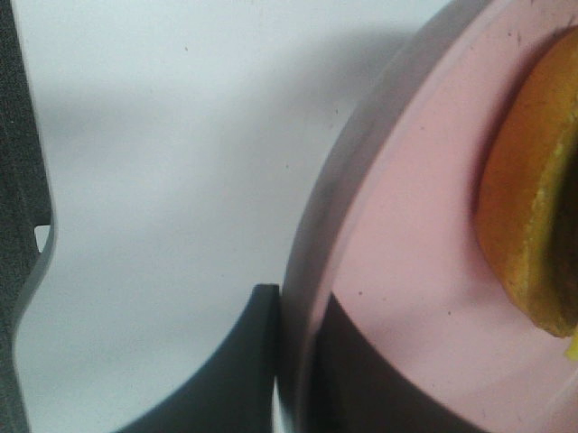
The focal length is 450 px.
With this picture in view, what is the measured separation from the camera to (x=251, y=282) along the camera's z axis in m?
0.24

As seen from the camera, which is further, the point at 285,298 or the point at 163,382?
the point at 163,382

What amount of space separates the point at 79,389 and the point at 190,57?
0.15m

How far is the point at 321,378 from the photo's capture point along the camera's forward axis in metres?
0.08

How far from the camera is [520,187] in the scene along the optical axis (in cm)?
11.7

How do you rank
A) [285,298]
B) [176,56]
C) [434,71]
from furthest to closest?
[176,56] > [285,298] > [434,71]

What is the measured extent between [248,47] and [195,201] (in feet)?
0.23

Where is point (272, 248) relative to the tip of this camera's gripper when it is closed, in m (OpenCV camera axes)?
(-0.009, -0.005, 0.116)

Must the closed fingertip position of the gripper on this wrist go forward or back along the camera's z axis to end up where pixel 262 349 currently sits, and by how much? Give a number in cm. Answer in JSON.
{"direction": "back", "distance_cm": 3.7}

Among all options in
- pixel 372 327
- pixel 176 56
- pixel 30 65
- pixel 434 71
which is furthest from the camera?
pixel 176 56

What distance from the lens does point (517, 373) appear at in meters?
0.15

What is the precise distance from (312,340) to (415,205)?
4.6 cm

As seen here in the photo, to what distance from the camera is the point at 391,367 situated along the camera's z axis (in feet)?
0.25

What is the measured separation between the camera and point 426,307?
128mm

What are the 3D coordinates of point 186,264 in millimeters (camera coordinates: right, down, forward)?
(-48, 31, 213)

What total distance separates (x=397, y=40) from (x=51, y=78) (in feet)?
0.53

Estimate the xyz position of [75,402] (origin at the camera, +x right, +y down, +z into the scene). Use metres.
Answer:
(-0.097, 0.092, 0.207)

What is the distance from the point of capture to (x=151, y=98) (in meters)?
0.18

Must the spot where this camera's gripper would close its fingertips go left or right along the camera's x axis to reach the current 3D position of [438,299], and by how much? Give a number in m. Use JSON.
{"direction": "right", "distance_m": 0.042}

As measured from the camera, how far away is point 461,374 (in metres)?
0.14

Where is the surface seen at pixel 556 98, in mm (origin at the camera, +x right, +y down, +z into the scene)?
(67, -25, 113)

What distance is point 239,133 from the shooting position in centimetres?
20.3

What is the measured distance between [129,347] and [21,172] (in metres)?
0.09

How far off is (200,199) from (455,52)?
5.82 inches

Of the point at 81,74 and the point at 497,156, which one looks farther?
the point at 81,74

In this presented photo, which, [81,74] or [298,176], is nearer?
[81,74]

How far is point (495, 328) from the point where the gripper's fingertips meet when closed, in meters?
0.07
